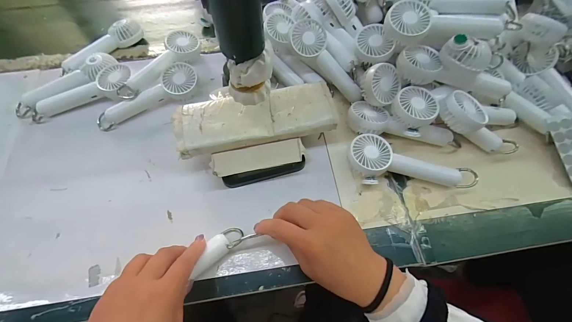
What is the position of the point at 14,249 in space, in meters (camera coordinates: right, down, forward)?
(-0.331, 0.107, 0.330)

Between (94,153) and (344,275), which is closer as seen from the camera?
(344,275)

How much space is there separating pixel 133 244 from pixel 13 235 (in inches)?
5.98

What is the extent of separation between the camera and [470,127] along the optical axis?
1.129ft

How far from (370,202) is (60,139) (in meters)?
0.471

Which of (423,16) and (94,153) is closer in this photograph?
(423,16)

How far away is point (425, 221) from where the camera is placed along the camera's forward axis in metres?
0.347

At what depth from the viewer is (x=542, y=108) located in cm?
39.7

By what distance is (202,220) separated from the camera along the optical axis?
1.165 ft

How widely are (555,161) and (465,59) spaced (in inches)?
7.90

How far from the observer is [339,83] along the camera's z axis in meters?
0.418

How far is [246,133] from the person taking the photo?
13.81 inches

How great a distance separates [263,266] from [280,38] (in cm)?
33.6

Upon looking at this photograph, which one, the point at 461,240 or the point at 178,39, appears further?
the point at 178,39

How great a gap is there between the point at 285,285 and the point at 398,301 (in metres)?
0.124

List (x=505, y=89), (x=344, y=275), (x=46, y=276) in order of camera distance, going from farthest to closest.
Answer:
1. (x=505, y=89)
2. (x=46, y=276)
3. (x=344, y=275)

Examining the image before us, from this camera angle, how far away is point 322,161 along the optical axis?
15.31 inches

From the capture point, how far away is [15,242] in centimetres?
33.5

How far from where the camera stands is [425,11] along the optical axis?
0.357m

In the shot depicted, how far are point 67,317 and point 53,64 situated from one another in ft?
1.415

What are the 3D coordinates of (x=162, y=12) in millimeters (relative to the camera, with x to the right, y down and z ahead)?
(-258, -310, 566)

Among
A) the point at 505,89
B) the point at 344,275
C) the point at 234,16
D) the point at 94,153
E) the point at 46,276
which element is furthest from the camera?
the point at 94,153

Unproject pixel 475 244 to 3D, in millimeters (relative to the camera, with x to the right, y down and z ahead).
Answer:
(230, 102, 328)
